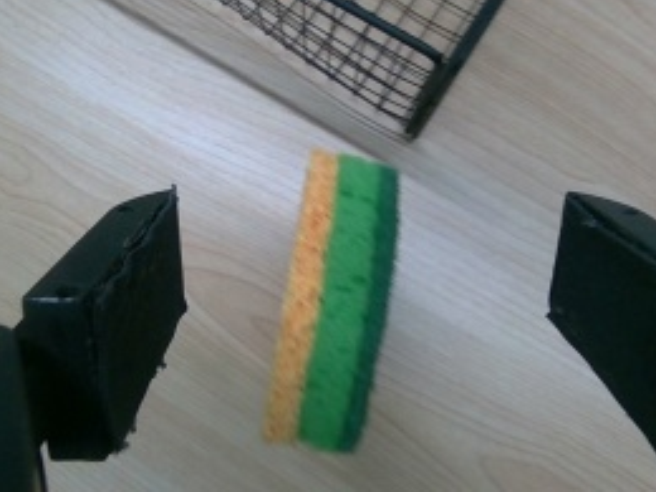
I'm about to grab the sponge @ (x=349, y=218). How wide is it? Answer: The width across the sponge @ (x=349, y=218) works out to 2.9 cm.
